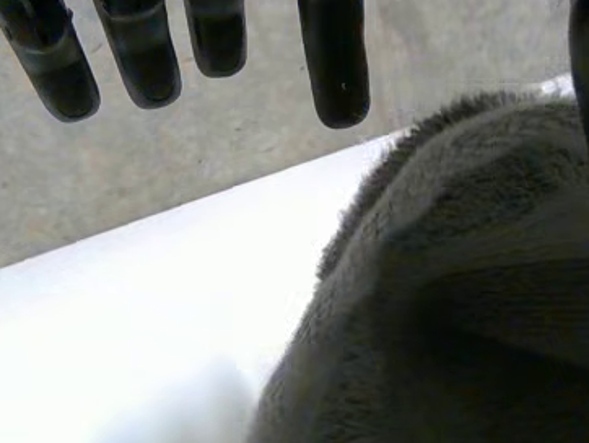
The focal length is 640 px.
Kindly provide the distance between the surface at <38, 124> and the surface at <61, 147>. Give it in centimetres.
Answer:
2.5
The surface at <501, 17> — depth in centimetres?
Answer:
66.0
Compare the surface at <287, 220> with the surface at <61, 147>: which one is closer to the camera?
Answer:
surface at <287, 220>
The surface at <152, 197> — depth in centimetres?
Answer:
60.6
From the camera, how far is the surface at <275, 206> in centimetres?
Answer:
52.0
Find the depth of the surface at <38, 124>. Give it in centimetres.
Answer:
56.6
